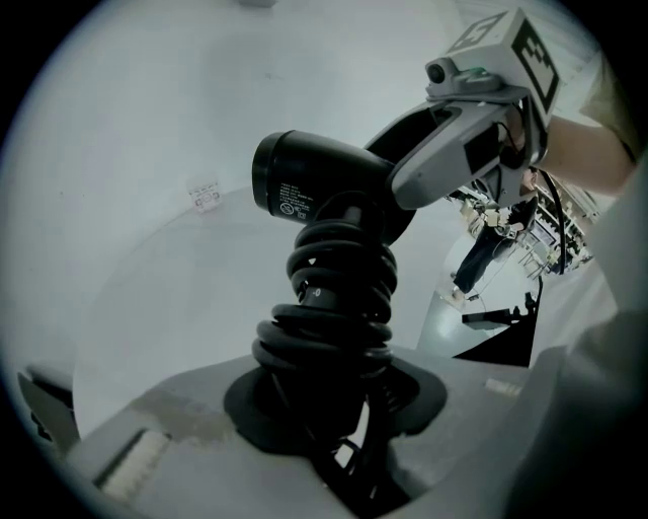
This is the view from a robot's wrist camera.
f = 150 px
distance camera the point at <266, 141>
I need it in metres.
0.095
Compute the depth of the point at <441, 318> in camera coordinates. I need it in metres.
1.030
Does the point at <433, 335> lie farther from the camera than the point at <236, 223>? (yes/no)
yes
is the camera less than 0.097 metres away from the point at <184, 261>
(yes/no)
no
dist the point at <184, 261> to the point at <441, 318> (metres)?
1.509
depth from camera for the point at <236, 344>
I need it in metres.
0.147
is the point at <243, 238> further away than 0.46 metres from cam
(yes/no)
no
